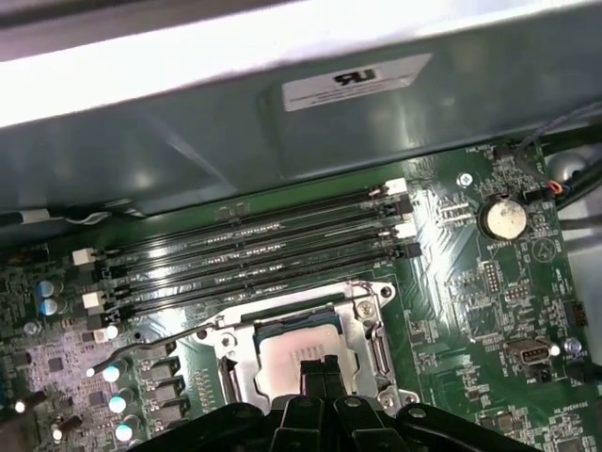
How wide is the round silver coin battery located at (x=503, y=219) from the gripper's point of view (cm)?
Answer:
2.2
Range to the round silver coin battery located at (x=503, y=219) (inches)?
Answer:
7.2
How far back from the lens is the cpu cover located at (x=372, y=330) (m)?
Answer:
0.182
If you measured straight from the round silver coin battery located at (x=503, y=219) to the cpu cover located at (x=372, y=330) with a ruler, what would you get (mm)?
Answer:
85
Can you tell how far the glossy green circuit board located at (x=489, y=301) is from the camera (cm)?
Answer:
18.9
